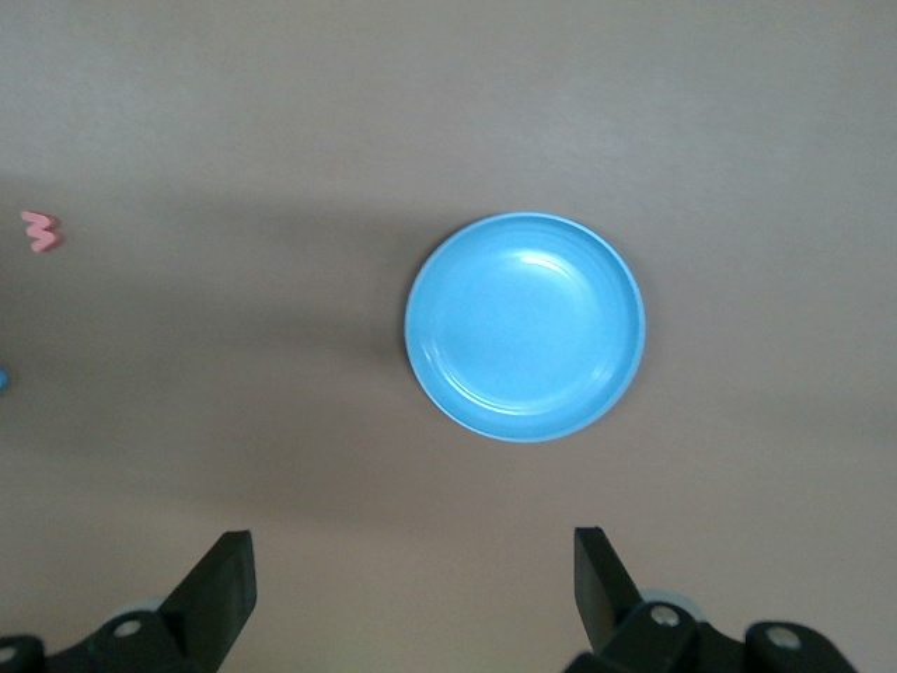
Q: Along the approach axis only, how far from the fingertips to the blue plate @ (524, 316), in cm?
A: 30.9 centimetres
Q: left or right to line up w/ the blue plate?
A: Right
